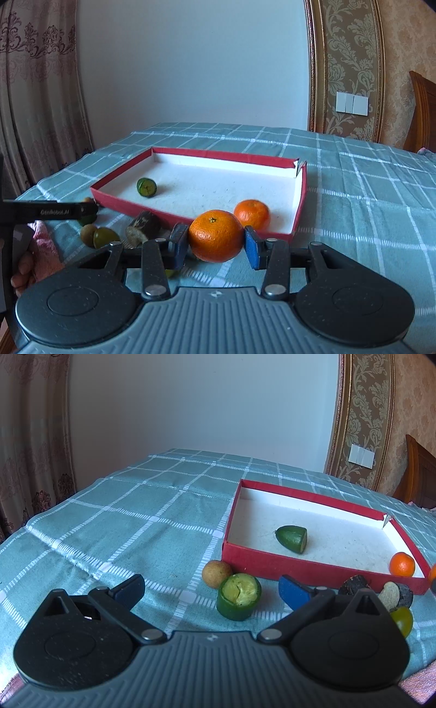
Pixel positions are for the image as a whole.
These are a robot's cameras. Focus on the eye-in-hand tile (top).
1. Work out how far the small orange located at (252, 213) is from the camera's viewpoint.
a: 22.8 cm
b: 39.0 cm
a: 22.8 cm
2. What depth would a depth sensor at the camera report for the red box located at (128, 202)?
a: 16.7 cm
b: 25.7 cm
b: 25.7 cm
3. What's the length of the vector from the point at (297, 26) to the red box located at (128, 202)?
a: 92.3 cm
b: 60.0 cm
a: 92.3 cm
4. Report the point-to-point distance between the small orange located at (252, 213) and the point at (75, 71).
a: 33.8 cm
b: 65.8 cm
c: 249.8 cm
d: 128.2 cm
d: 128.2 cm
5. What is the Euclidean distance between the point at (171, 79) and the point at (246, 121)?
a: 76.1 cm
b: 42.1 cm
b: 42.1 cm
